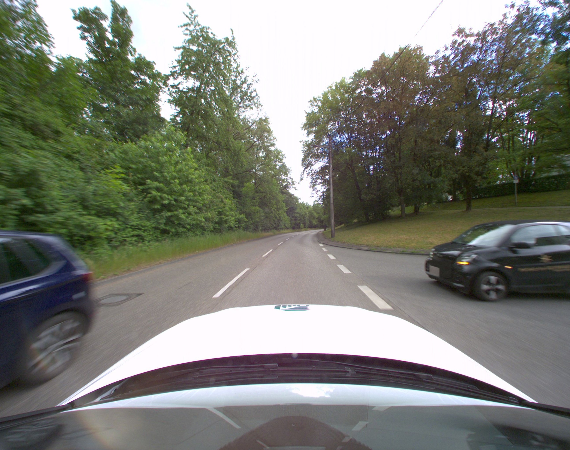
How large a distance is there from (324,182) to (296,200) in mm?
41962

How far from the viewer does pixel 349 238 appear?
17.0 meters

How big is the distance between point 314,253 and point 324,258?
1.84 meters

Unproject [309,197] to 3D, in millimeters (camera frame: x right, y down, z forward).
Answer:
(2908, -3651, 29639)

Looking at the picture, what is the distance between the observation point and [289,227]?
189 ft

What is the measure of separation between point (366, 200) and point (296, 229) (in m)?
41.9

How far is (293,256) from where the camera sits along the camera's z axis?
1051 centimetres

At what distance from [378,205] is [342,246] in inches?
569

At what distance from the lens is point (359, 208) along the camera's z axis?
89.0 ft

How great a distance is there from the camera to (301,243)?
713 inches

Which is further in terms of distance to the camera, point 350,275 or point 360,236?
point 360,236

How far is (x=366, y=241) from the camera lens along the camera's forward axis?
15.0m

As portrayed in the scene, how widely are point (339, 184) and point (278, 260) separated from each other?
19.6 meters

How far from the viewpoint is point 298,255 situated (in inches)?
428

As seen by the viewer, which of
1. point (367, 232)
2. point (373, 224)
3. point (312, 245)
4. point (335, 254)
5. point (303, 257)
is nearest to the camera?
point (303, 257)

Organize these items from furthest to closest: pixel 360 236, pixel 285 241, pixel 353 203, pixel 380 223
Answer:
pixel 353 203
pixel 380 223
pixel 285 241
pixel 360 236

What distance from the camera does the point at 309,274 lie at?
6587 mm

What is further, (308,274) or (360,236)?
(360,236)

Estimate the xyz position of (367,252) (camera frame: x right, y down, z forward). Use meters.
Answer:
(4.40, 1.56, 11.93)

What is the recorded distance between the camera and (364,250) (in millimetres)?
12658

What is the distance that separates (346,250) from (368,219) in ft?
63.6

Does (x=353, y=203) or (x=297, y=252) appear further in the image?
(x=353, y=203)

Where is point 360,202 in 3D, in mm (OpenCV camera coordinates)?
(9346, -2759, 27741)
